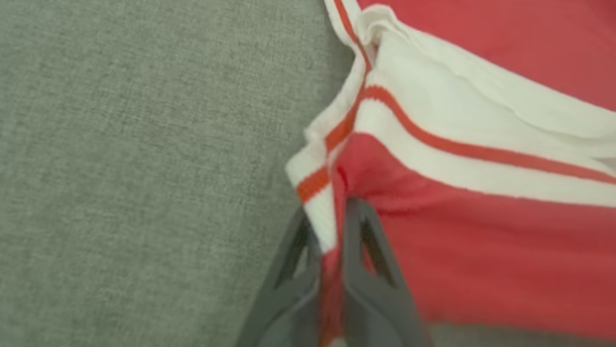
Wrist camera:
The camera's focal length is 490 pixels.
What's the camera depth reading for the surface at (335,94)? About 7.1 inches.
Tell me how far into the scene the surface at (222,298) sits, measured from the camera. About 5.0 inches.
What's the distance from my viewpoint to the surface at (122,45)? About 6.5 inches.
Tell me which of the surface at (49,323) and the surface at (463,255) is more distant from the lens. The surface at (463,255).
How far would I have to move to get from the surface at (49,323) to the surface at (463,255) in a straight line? About 4.4 inches.
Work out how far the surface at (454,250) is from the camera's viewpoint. About 5.5 inches.
